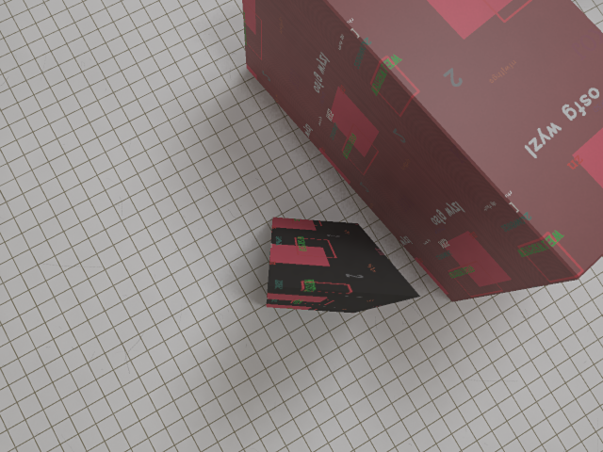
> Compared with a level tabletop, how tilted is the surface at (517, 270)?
90 deg
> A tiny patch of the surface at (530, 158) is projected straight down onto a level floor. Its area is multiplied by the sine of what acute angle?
90 deg
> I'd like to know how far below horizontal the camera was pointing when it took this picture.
79 deg
